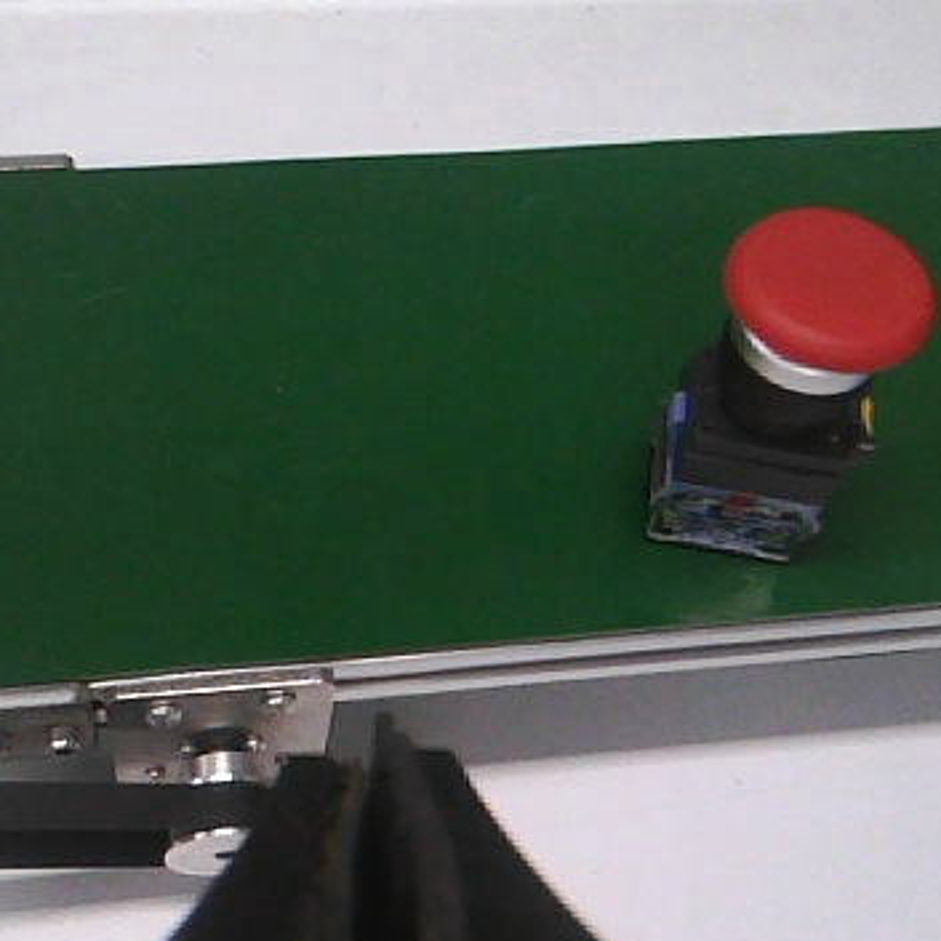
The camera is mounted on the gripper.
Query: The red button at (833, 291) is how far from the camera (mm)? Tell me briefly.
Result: The depth of the red button at (833, 291) is 239mm.
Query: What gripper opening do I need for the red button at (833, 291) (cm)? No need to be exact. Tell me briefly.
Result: The estimated width of the red button at (833, 291) is 4cm.
